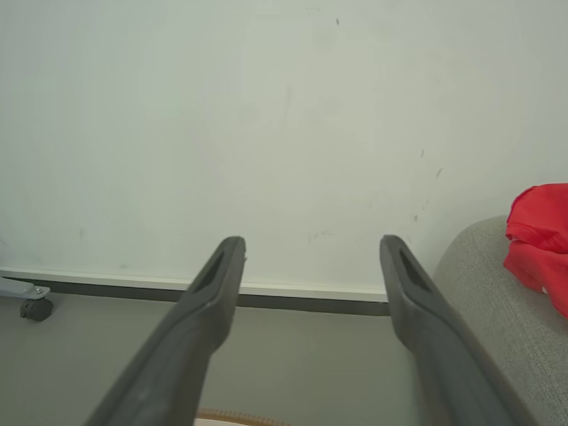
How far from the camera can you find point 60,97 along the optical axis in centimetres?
72.5

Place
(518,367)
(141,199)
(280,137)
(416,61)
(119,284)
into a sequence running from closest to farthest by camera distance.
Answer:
(518,367), (416,61), (280,137), (141,199), (119,284)

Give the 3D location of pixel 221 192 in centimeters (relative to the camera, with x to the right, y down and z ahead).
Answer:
(-12.6, -4.1, 72.7)

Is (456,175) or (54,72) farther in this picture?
(54,72)

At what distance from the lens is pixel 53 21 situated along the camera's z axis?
663 mm

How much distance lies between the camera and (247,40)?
59.2 centimetres

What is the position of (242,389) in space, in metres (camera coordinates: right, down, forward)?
(-0.081, 0.338, 0.643)

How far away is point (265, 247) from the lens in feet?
2.483

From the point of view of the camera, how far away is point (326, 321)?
0.770 m

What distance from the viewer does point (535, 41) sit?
1.585ft

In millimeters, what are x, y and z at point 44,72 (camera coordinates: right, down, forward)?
(-456, -268, 711)

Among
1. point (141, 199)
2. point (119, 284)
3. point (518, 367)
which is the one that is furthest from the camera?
point (119, 284)

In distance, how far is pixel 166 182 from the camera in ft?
2.450

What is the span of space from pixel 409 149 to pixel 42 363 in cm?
88.3

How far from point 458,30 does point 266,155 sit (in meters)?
0.378

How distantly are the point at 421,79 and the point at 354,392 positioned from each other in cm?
56.1

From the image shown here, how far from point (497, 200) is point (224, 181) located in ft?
1.730

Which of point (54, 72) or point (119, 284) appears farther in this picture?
point (119, 284)

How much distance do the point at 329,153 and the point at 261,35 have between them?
8.74 inches

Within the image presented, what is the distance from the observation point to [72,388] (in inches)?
27.42

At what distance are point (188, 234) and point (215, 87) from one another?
1.062 ft

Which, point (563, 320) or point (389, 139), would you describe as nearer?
point (563, 320)

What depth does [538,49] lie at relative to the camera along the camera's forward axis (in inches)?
19.14
